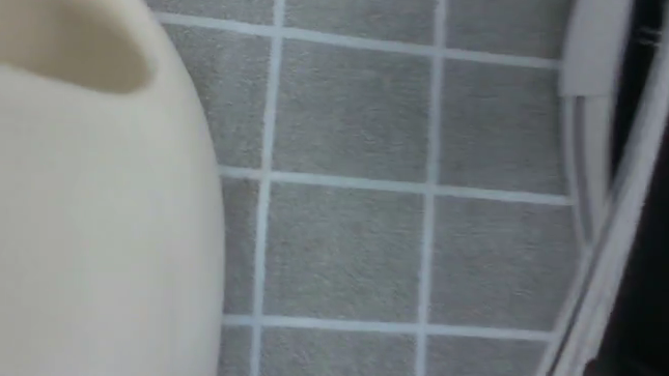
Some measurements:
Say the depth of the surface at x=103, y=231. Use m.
about 0.200 m
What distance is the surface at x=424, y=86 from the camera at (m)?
about 0.269 m
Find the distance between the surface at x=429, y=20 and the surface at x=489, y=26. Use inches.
about 0.7 in
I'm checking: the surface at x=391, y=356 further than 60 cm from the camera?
no
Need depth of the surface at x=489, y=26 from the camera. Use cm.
about 27.6 cm
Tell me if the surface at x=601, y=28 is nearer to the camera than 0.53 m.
yes
